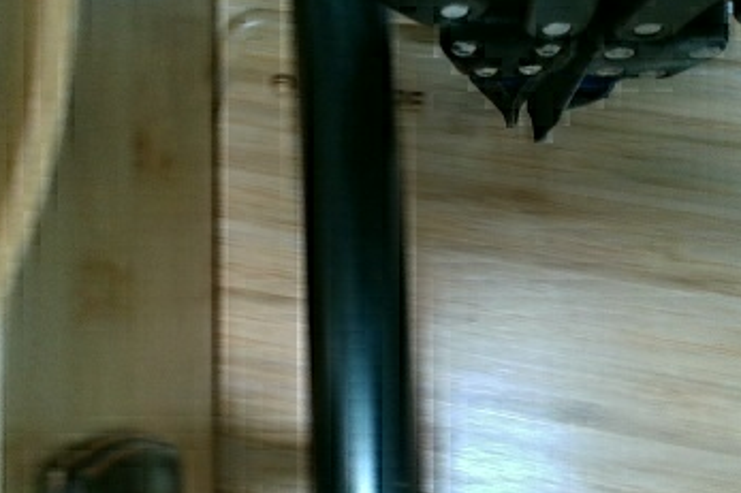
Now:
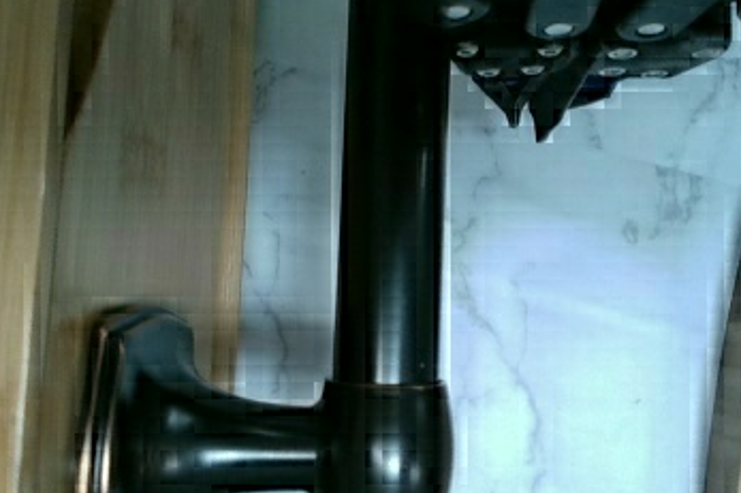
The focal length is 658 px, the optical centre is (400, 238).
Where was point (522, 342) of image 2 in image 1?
out of view
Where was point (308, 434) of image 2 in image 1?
out of view
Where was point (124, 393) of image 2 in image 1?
moved
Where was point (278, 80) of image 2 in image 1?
out of view
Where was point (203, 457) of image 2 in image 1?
out of view
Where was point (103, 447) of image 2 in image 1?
out of view
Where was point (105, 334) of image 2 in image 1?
on the gripper
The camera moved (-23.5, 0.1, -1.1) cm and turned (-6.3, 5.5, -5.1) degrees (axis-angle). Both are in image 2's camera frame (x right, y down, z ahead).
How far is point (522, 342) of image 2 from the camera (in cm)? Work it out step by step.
In image 1: out of view, so can't triangulate
Depth by eye ≈ 21.0 cm
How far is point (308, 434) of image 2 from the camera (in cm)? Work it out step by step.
In image 1: out of view, so can't triangulate
Depth by eye ≈ 11.4 cm
